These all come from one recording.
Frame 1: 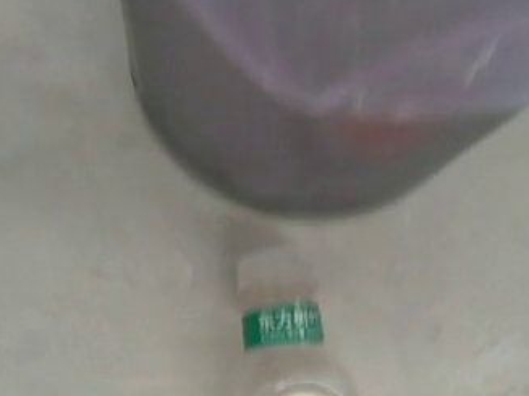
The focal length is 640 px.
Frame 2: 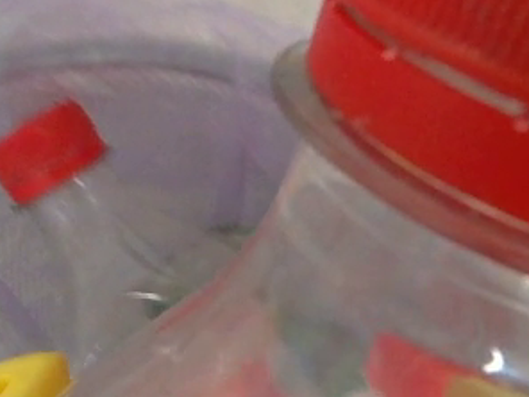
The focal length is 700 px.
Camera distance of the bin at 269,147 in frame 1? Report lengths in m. around 0.278 m
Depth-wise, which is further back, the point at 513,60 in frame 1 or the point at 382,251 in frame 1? the point at 382,251 in frame 1
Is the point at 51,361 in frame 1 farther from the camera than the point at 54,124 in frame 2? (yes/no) yes
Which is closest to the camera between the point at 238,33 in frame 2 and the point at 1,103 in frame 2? the point at 238,33 in frame 2
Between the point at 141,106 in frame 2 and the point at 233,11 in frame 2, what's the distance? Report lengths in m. around 0.039 m
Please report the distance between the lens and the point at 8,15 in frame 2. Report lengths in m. around 0.184 m
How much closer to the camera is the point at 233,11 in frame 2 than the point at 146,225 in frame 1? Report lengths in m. 0.186 m
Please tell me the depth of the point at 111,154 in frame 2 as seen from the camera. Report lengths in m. around 0.200 m
